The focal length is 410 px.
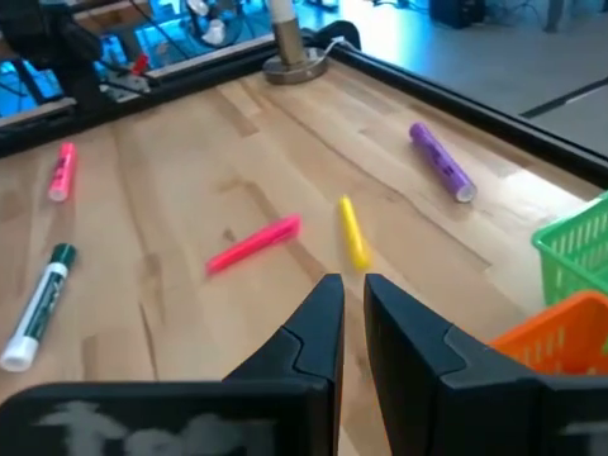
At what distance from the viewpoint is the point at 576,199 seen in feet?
1.03

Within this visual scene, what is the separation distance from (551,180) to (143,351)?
344mm

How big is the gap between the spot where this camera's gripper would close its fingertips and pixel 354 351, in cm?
15.4

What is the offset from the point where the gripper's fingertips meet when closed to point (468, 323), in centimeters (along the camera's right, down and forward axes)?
(8.6, 4.1, 14.1)

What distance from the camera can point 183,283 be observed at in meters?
0.33

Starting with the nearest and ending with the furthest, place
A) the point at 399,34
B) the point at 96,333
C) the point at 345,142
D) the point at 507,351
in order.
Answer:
the point at 507,351 < the point at 96,333 < the point at 345,142 < the point at 399,34

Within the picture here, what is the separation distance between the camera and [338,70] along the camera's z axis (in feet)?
2.01

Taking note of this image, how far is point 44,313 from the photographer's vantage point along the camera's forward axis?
12.28 inches

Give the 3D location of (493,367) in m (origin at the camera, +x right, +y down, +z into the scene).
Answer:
(0.028, 0.021, 0.061)

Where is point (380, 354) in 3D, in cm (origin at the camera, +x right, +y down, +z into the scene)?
(1.7, 2.7, 8.8)

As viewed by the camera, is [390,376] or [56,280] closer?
[390,376]

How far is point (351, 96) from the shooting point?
0.53 m

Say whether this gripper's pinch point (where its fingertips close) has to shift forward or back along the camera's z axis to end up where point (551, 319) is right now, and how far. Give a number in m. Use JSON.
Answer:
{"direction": "forward", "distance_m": 0.071}

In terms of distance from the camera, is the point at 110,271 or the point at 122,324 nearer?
the point at 122,324

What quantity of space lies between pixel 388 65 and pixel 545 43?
286.2 cm

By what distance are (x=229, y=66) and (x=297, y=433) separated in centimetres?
69.2

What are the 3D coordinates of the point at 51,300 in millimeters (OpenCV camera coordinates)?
(-193, 56, 322)

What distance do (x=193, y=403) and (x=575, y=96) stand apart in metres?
2.63

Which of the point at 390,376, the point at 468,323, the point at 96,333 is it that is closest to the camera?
the point at 390,376

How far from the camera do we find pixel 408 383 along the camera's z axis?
72 millimetres

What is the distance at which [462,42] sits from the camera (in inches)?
119.44

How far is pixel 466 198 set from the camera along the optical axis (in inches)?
13.14

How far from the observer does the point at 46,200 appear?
46.5 centimetres

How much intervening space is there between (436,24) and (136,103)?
138.18 inches

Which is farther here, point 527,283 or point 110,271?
point 110,271

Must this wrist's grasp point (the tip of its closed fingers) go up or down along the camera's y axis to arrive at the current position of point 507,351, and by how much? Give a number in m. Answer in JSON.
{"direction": "down", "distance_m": 0.037}

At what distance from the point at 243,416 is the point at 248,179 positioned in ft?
1.31
